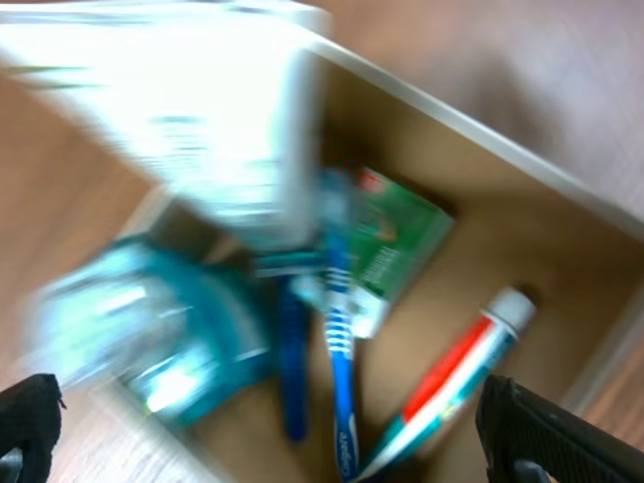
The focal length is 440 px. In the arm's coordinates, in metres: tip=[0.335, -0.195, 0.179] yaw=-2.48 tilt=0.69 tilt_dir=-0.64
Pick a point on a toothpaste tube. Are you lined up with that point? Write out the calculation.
Toothpaste tube: at (448, 387)
Spot straight below the gripper: (329, 357)
Offset right in the picture ≈ 0.065 m
Offset up in the picture ≈ -0.015 m
Picture right, in the arm's axes = (cos(yaw), sin(yaw)) = (cos(-2.48), sin(-2.48)) = (-0.789, -0.614)
Picture up, in the arm's axes = (-sin(yaw), cos(yaw)) = (0.614, -0.789)
Move = offset right × picture right + offset up × picture up = 0.065 × (-0.789, -0.614) + (-0.015) × (0.614, -0.789) = (-0.060, -0.028) m
Goal = tip + move = (0.335, -0.195) + (-0.060, -0.028) = (0.275, -0.223) m
Distance to move = √((-0.060)² + (-0.028)²) = 0.066 m
Lined up (within 0.02 m)? 0.066 ≥ 0.02, so no
